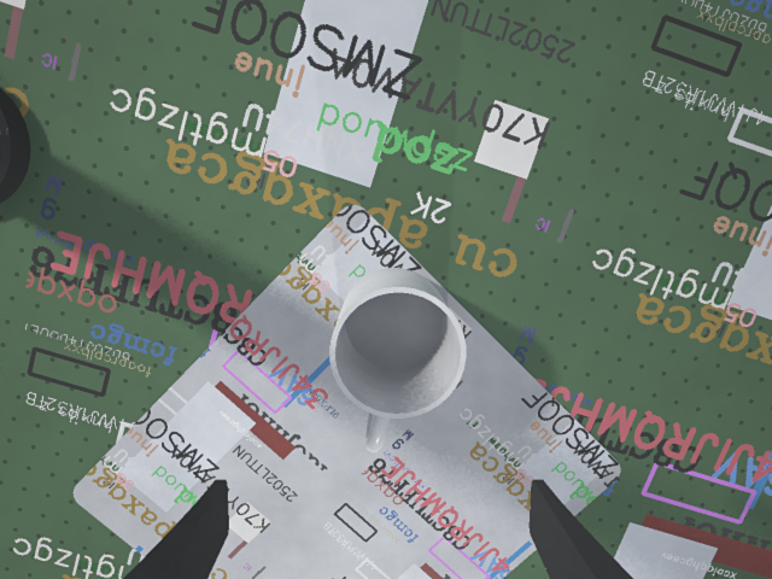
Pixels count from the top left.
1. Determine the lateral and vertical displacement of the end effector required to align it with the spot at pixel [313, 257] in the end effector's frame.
Move 4.7 centimetres to the left and 5.9 centimetres up to align with the spot at pixel [313, 257].
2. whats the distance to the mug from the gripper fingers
It measures 19.9 centimetres.
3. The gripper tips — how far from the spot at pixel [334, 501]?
My estimate: 24.4 centimetres.
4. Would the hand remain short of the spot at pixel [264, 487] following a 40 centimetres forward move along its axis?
nope
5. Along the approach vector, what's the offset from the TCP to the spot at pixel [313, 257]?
About 20.1 centimetres.
